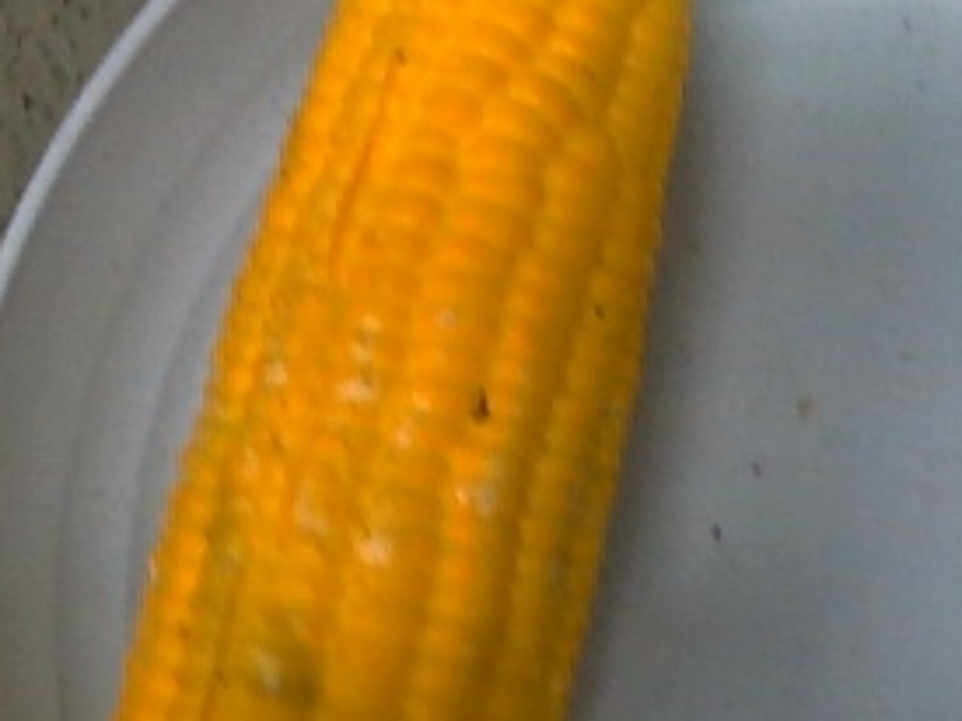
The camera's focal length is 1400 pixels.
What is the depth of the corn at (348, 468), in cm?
15.6
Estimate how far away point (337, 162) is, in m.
0.151
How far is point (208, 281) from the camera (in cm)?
18.3
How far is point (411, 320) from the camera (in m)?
0.145
